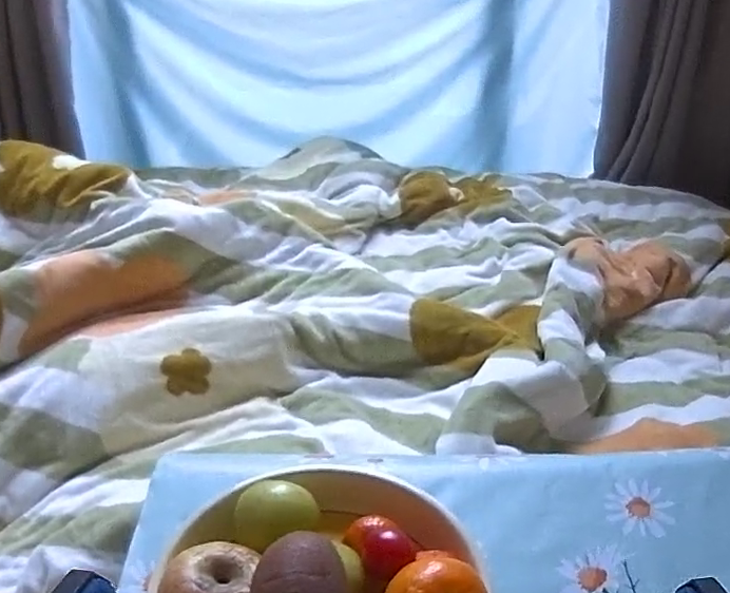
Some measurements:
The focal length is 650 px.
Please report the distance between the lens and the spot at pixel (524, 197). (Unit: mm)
I'd estimate 1255 mm.
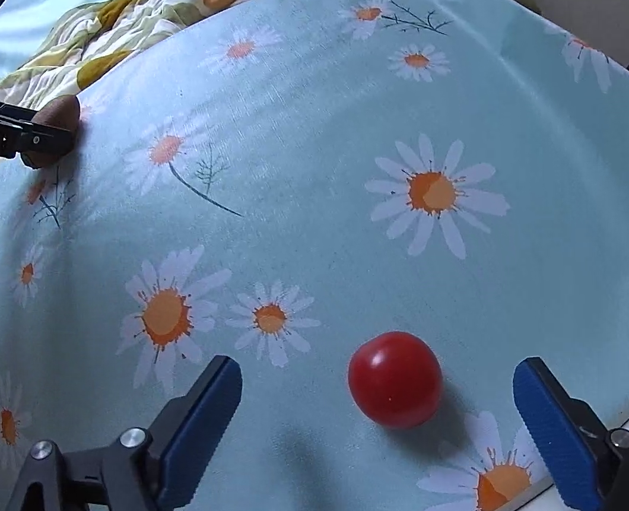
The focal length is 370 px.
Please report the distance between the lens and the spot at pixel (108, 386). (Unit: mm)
I'd estimate 150 mm.
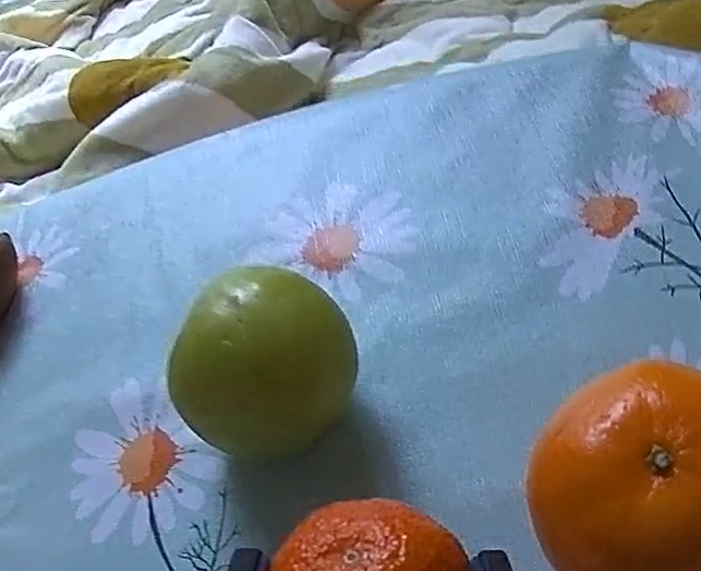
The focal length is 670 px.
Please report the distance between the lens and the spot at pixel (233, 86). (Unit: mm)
I'd estimate 566 mm.
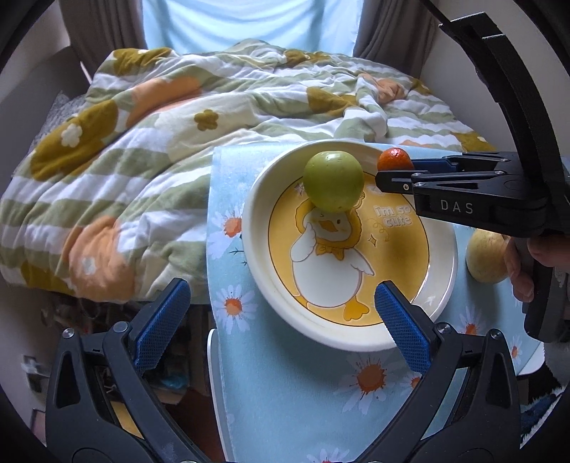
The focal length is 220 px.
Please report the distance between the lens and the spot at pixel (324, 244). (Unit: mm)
I'd estimate 190 mm.
